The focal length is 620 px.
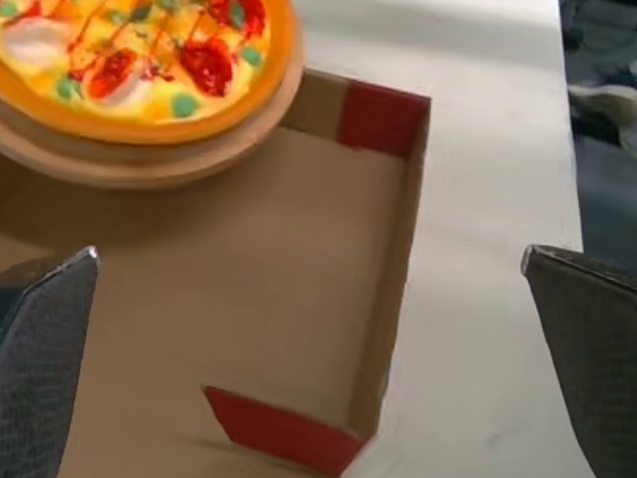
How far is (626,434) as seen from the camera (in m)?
0.080

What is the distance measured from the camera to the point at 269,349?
0.926ft

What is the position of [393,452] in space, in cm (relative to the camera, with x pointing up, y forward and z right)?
(-8.9, 26.5, 3.1)

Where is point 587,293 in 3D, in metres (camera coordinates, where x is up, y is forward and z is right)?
(-0.007, 0.088, 0.037)

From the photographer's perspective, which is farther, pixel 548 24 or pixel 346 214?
pixel 548 24

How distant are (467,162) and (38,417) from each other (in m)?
0.361

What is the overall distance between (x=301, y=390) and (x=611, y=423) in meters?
0.199

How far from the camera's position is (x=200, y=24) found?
299 millimetres

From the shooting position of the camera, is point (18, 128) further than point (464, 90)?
No

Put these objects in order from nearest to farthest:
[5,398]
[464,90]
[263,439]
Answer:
[5,398] → [263,439] → [464,90]

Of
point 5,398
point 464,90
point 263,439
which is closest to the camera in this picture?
point 5,398

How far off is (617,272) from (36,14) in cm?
27.6

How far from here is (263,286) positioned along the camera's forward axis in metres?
0.305

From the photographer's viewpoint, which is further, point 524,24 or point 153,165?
point 524,24

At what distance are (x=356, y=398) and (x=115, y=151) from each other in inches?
5.92

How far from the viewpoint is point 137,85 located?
27.3 centimetres

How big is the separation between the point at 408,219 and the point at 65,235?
0.582 ft

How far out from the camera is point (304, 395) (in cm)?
27.1

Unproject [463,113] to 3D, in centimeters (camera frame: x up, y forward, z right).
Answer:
(8.8, 43.9, 10.1)

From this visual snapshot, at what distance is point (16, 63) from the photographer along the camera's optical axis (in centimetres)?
25.7

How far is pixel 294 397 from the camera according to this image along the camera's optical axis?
0.269m

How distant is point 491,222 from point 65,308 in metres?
0.315

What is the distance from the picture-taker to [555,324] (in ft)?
0.321
